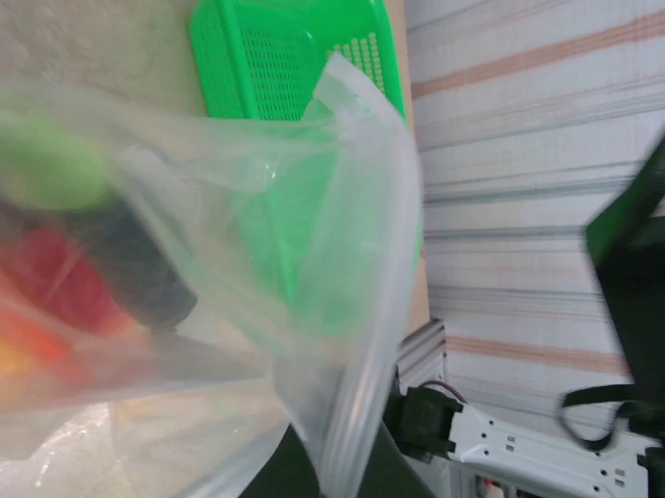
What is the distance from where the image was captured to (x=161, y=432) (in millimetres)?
344

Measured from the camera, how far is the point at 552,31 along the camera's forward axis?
25.85 inches

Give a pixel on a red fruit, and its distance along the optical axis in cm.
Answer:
(57, 275), 28.5 cm

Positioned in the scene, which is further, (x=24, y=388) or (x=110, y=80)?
(x=110, y=80)

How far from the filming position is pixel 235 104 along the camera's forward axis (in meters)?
0.356

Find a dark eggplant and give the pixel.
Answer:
(136, 265)

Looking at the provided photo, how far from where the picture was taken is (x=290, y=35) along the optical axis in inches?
19.53

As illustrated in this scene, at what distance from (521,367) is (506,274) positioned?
7.17 inches

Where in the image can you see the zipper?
[365, 343]

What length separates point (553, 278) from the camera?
710mm

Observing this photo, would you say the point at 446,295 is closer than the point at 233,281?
No

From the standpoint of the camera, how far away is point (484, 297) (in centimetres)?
78.8

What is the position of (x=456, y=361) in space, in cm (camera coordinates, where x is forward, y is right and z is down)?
(84.5, 26.8, 24.1)

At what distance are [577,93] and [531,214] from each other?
206mm

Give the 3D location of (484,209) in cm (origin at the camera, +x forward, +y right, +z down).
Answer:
(76.4, 29.6, -7.1)

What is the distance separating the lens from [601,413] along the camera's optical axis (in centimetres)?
69.3

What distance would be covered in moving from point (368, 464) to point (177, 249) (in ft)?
1.016

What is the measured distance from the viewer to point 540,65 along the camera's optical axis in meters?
0.674

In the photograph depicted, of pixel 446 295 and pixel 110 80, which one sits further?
pixel 446 295

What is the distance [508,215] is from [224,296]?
1.897 feet
